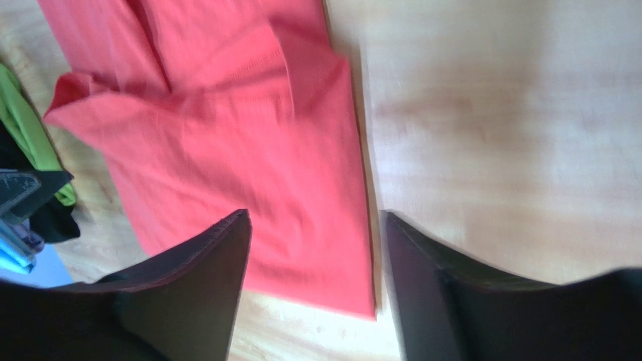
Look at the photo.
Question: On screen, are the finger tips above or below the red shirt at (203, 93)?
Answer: Below.

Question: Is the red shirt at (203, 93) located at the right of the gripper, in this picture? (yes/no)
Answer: No.

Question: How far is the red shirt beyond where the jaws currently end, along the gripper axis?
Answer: 135mm.

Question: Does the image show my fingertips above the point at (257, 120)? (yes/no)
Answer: No.

